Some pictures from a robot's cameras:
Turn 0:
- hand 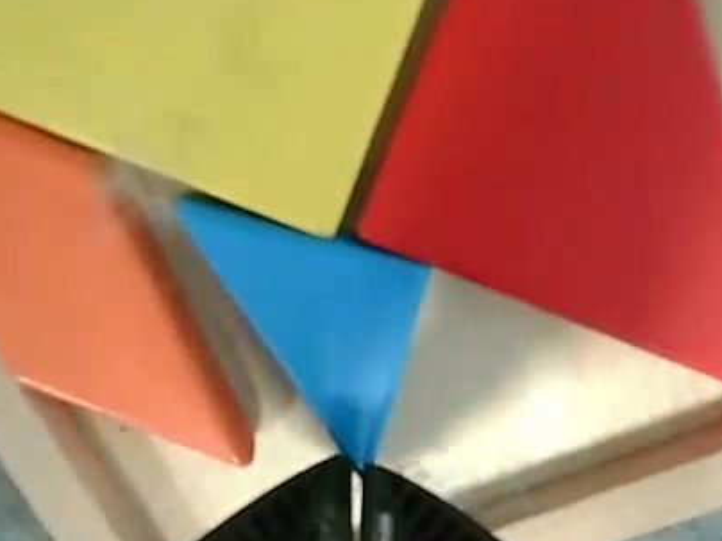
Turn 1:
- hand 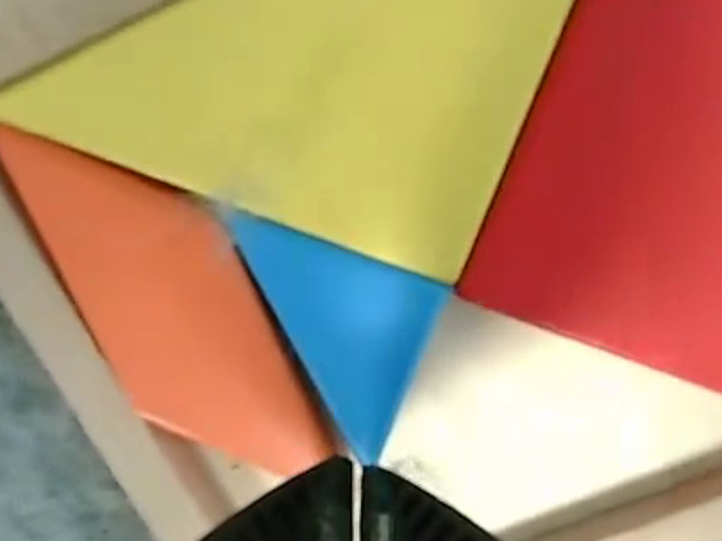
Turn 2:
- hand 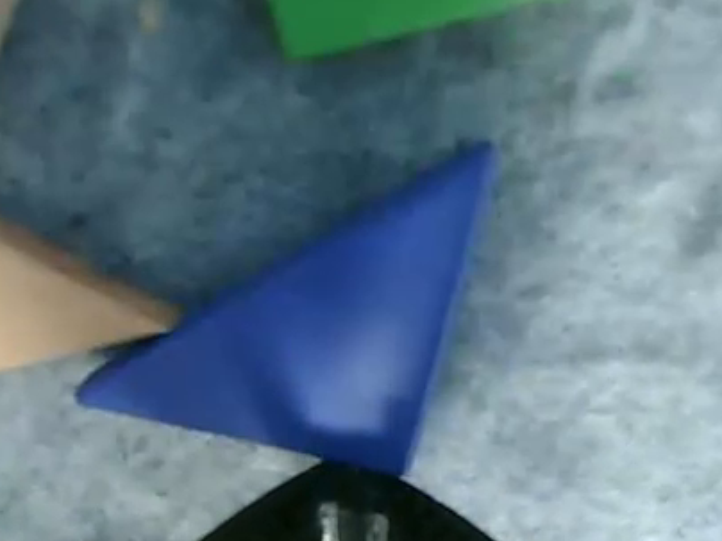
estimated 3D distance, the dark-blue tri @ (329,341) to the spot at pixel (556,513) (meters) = 0.05
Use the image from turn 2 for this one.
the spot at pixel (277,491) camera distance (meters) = 0.11
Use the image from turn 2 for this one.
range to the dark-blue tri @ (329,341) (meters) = 0.11
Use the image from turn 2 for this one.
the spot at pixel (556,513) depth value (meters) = 0.12
